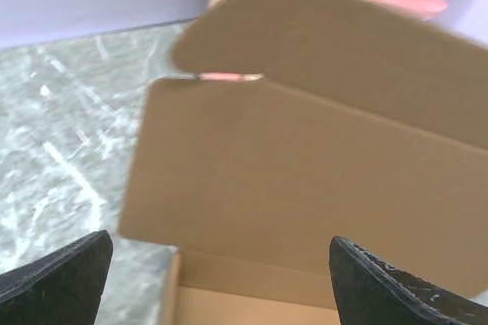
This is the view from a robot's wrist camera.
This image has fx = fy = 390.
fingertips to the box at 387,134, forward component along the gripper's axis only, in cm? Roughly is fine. 10
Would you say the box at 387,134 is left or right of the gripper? right
